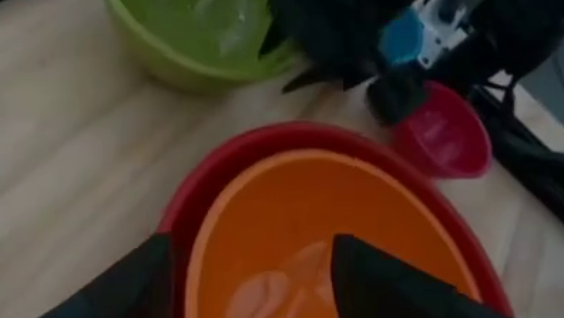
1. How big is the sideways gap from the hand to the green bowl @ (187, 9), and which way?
Left by 0.043 meters
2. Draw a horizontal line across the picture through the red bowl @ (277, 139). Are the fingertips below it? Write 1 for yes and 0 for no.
1
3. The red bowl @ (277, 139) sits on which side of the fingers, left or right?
Right
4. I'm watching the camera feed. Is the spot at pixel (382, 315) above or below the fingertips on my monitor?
Below
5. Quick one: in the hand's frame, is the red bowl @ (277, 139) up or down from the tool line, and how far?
Down by 0.025 meters
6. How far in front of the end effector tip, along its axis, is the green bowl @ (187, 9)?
Around 0.356 meters
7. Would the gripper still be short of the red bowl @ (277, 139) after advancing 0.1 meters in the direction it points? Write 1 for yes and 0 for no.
1
